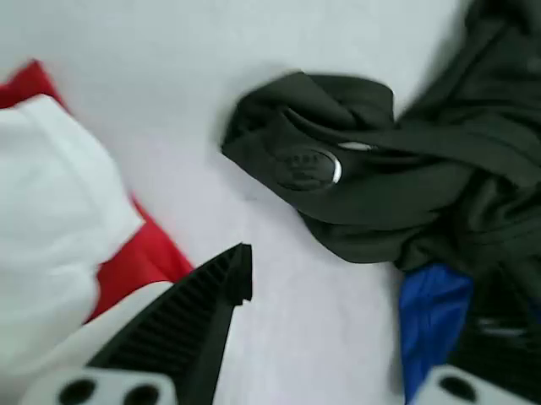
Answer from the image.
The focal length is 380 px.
Operator: Give me the depth of pixel (286, 385).
Robot: 24.5 centimeters.
Operator: What depth does the camera see pixel (407, 317) at?
Robot: 23.9 centimeters.
Operator: what is distance of pixel (112, 28) to the camera
Robot: 24.4 centimeters.
Operator: How far does pixel (387, 302) lie from the point of view of this shot?
Robot: 23.9 centimeters.
Operator: How much distance separates the camera from pixel (421, 354)?
Robot: 23.9 centimeters.
Operator: Along the viewing direction, how far away is pixel (539, 107)?
Robot: 22.6 centimeters.
